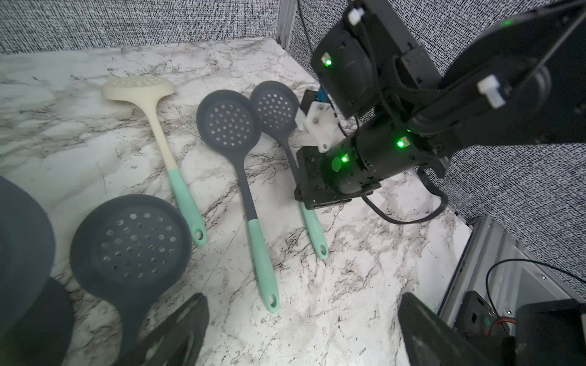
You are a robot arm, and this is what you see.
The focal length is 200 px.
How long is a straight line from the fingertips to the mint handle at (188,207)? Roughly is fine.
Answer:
22 centimetres
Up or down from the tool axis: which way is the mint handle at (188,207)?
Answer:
down
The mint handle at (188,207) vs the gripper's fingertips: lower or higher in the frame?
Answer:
higher
